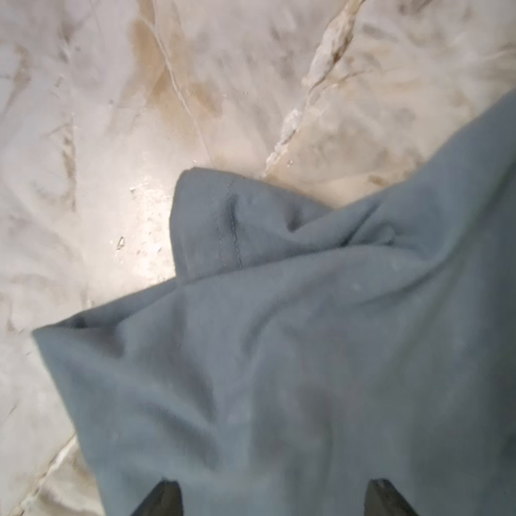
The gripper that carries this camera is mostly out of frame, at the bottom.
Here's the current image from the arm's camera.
### left/right distance from the fingertips to the rumpled grey t-shirt at (375, 342)
Measure in centimeters. Count left as positive.
-3.9

### What vertical jog, in the gripper's frame, puts the fingertips in line with the rumpled grey t-shirt at (375, 342)? Measure in centimeters. Count up as positive.
1.3

### Distance the end effector must still advance to come level with the rumpled grey t-shirt at (375, 342)? Measure in centimeters.
5.5

